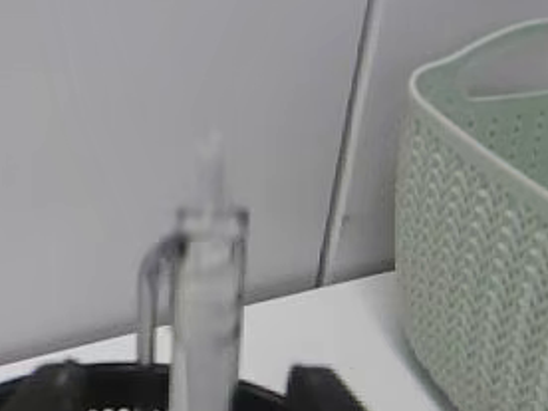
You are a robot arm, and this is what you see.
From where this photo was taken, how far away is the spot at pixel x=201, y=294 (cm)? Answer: approximately 10.5 centimeters
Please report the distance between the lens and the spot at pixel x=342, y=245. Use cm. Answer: approximately 36.7 centimeters
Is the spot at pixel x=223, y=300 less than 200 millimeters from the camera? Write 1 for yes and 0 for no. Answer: 1
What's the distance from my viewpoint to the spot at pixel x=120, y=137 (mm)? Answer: approximately 294 millimeters
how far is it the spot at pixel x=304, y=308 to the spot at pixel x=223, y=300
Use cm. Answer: approximately 24.1 centimeters
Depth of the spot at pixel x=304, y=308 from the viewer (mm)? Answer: approximately 345 millimeters
